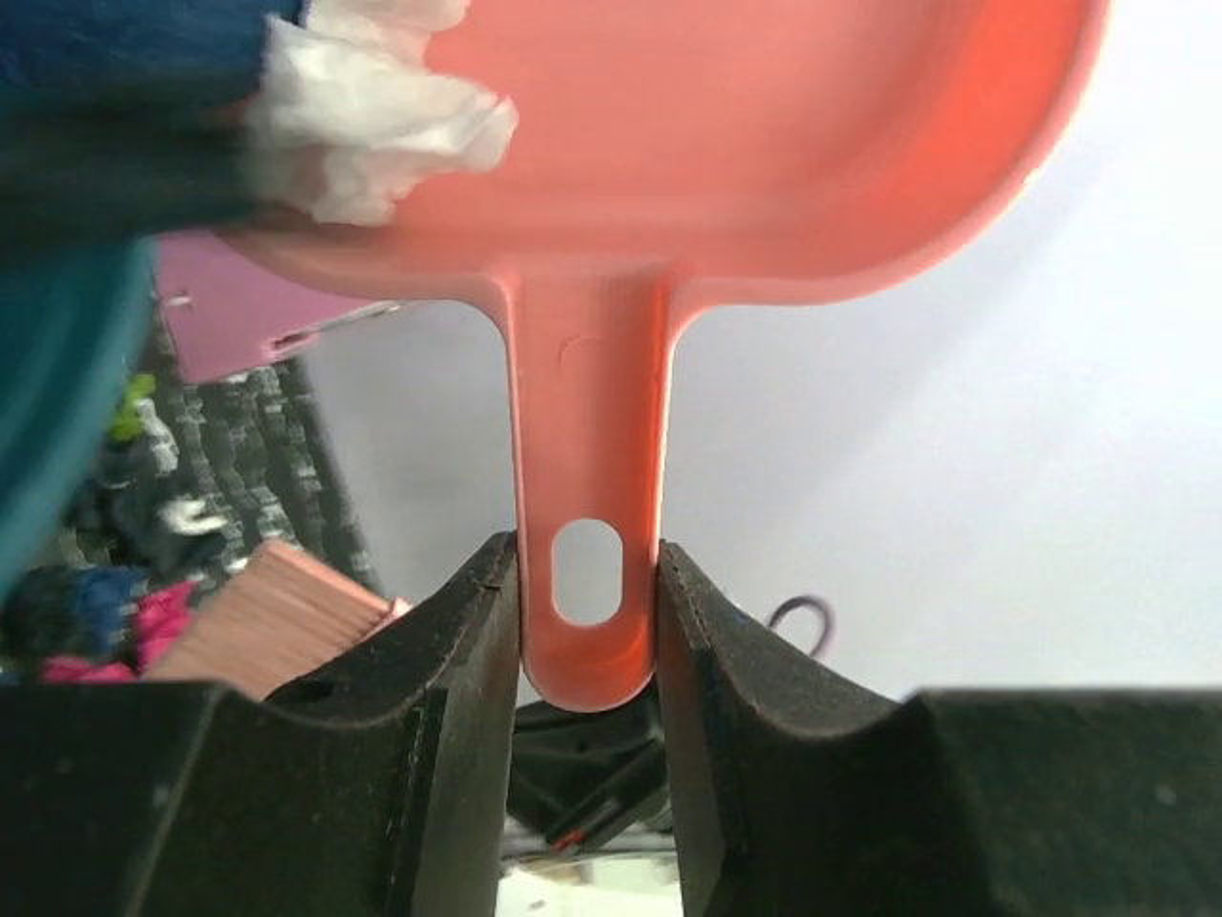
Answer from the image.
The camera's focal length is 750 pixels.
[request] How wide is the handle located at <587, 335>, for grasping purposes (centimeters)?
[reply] About 2.4 cm.
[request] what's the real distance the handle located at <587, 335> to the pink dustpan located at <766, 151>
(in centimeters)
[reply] About 4.2 cm.
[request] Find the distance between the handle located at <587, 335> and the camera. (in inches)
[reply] About 4.5 in.
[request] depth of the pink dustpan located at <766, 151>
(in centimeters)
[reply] About 11.9 cm.
